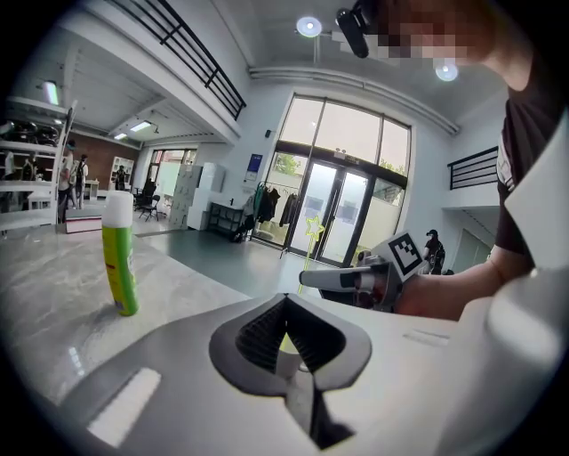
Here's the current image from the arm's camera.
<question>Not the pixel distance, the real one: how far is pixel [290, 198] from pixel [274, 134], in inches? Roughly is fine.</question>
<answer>Estimated: 67 inches.</answer>
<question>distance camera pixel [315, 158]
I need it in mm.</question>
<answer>About 3050 millimetres.</answer>
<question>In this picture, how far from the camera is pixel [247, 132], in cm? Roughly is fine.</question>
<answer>Maybe 304 centimetres.</answer>
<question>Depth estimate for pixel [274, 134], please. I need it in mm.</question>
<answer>2934 millimetres or so.</answer>
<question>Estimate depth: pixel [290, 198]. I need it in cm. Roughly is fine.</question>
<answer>Looks like 282 centimetres.</answer>
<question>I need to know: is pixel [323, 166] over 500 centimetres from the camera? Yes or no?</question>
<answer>No</answer>
